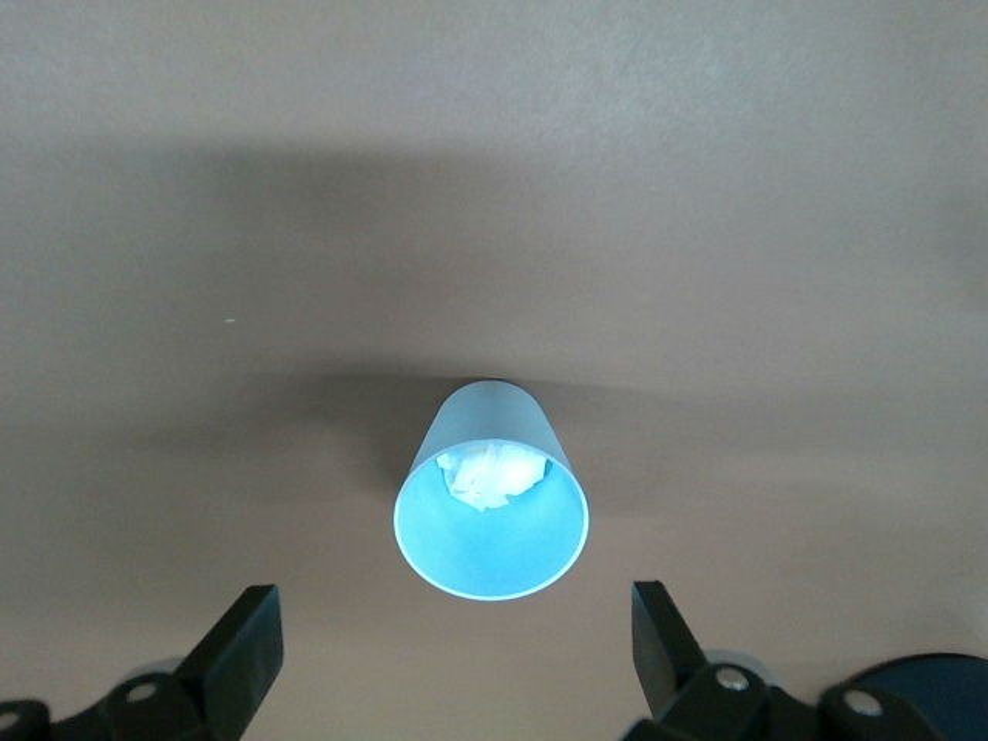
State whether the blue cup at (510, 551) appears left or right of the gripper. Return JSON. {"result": "right"}
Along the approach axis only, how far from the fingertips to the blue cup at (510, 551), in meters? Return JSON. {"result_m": 0.097}
